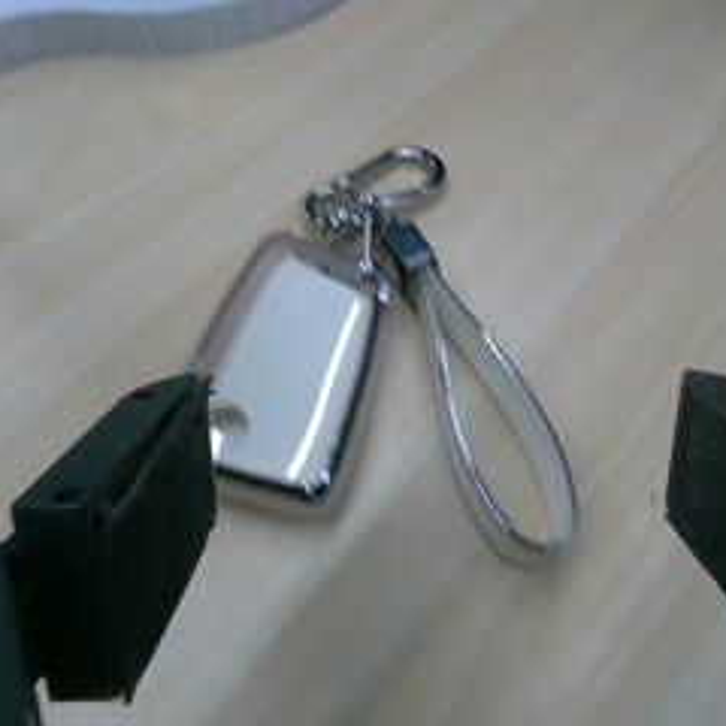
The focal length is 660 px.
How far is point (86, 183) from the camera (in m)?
0.194
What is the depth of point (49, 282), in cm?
17.7
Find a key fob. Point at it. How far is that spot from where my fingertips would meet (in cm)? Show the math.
Where the fingertips would meet: pixel (446, 406), depth ≈ 11.4 cm
Key fob: pixel (285, 355), depth ≈ 15.3 cm
Forward = object depth - fingertip depth = 15.3 - 11.4 = 3.9 cm
Right of the fingertips ≈ -3.4 cm
Down from the fingertips ≈ -0.9 cm
Straight-line distance = √(forward² + right² + down²) = √(3.9² + (-3.4)² + (-0.9)²) = 5.3 cm
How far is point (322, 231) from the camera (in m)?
0.182
